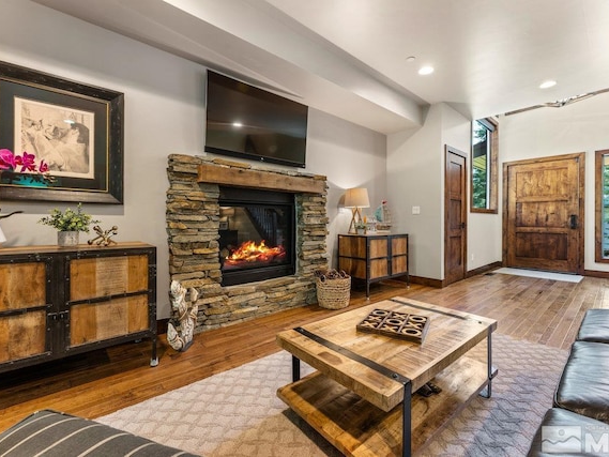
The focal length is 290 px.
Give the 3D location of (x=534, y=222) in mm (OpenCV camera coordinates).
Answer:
(4687, -132, 5857)

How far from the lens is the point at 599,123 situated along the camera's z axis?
5014 mm

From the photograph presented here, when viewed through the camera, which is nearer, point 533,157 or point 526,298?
point 526,298

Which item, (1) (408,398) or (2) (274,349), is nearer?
(1) (408,398)

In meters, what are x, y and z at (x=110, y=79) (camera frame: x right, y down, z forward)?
(-1.56, -1.20, 2.40)

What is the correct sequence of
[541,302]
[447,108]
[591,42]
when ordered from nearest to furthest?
[591,42] → [541,302] → [447,108]

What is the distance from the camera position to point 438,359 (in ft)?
4.14

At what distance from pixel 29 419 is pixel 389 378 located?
107cm

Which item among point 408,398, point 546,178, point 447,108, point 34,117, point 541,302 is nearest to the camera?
point 408,398

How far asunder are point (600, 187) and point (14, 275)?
7721 mm

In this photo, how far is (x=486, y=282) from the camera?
4.71m

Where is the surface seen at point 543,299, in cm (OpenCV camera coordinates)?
(308, 91, 371)

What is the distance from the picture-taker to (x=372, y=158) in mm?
4711

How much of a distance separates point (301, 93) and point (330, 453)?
129 inches

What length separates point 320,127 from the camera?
3.95 m

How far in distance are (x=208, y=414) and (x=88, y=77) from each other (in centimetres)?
256

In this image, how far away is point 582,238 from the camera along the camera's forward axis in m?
5.26

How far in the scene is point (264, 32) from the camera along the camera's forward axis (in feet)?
8.16

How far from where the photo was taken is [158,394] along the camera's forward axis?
177cm

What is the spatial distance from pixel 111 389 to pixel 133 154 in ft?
5.78

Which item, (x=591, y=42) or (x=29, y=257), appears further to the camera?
(x=591, y=42)

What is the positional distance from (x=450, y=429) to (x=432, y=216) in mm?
3402

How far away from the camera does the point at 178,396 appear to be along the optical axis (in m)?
1.74
